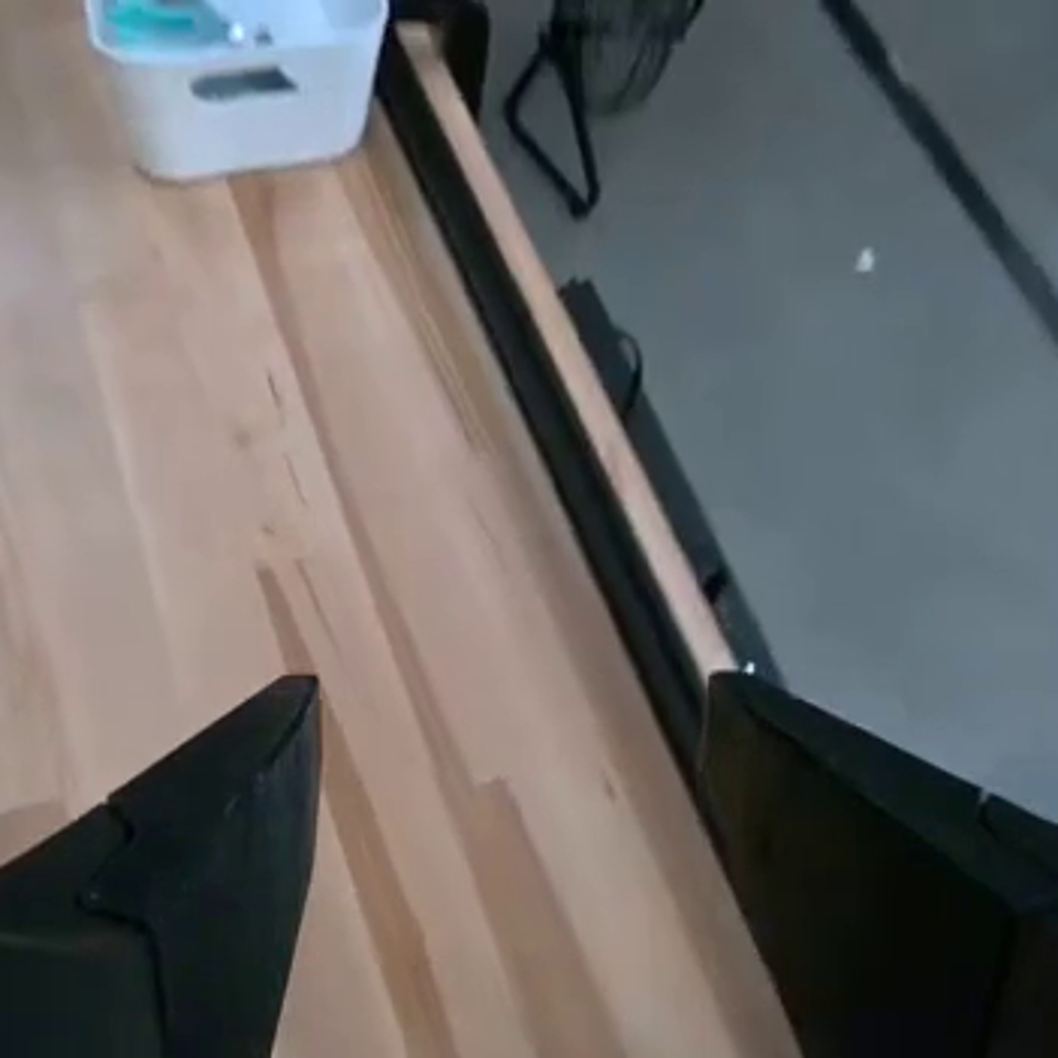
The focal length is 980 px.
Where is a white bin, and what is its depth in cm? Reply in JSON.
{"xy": [230, 107], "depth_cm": 47.3}
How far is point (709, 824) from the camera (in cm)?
40.1
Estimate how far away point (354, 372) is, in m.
0.47
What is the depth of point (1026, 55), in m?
1.99
